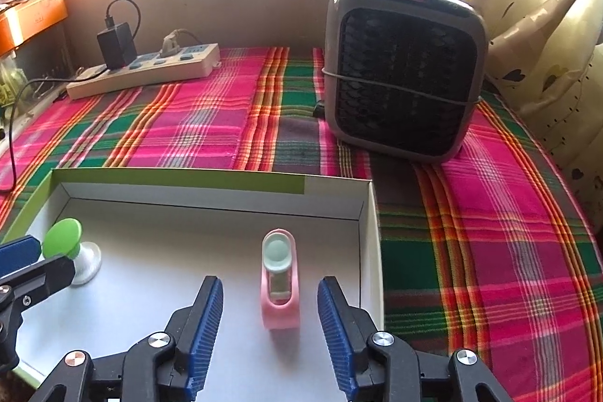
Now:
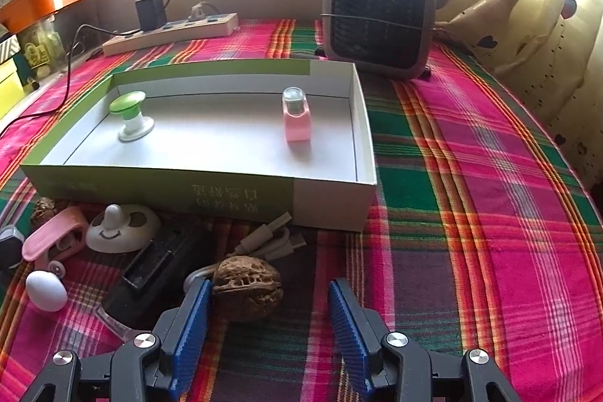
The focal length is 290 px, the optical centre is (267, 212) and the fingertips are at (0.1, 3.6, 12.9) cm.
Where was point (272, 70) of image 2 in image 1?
[248, 182]
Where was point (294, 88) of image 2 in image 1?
[279, 236]
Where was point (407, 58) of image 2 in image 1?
[440, 142]
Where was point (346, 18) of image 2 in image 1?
[359, 82]
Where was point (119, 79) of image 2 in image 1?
[62, 176]
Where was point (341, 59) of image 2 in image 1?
[348, 141]
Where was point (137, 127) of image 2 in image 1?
[83, 267]
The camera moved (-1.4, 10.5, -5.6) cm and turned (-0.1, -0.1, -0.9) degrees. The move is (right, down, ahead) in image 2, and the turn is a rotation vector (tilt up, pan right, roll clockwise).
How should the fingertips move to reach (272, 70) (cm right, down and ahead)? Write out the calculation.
Same point in image 1: (248, 182)
Lens distortion: too large to triangulate
Estimated depth ≈ 22.7 cm
Right of the camera ≈ 0.4 cm
Down from the camera ≈ -12.1 cm
From the fingertips = (right, down, depth) − fingertips = (0.4, -12.1, 22.7) − (0.1, 3.6, 12.9) = (0.3, -15.7, 9.8) cm
Between the fingers? no
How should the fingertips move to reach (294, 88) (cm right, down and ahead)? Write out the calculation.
Same point in image 1: (279, 236)
Lens distortion: small
Without the rotation = (279, 236) rotated by (0.1, 0.1, 0.9) degrees = (279, 236)
Disparity in y = 236 − 88 = 148 px
Pixels from centre = 236 − 212 = 24 px
Depth = (focal length × move down − pixels from centre × move ahead) / disparity = (290 × 10.5 − 24 × (-5.6)) / 148 = (3045 − (-134.4)) / 148 = 3179.4 / 148 = 21.5 cm
Right of the camera ≈ 2.1 cm
Down from the camera ≈ -9.7 cm
From the fingertips = (right, down, depth) − fingertips = (2.1, -9.7, 21.5) − (0.1, 3.6, 12.9) = (2.0, -13.3, 8.6) cm
Between the fingers? no
